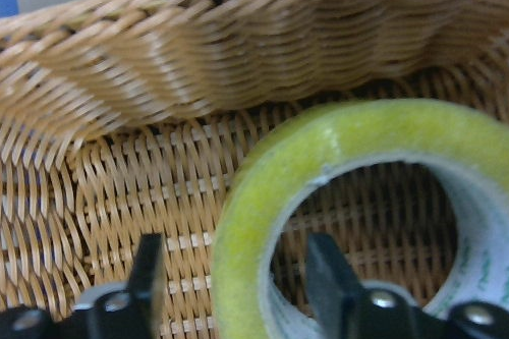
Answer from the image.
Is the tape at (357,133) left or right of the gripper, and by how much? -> right 35 millimetres
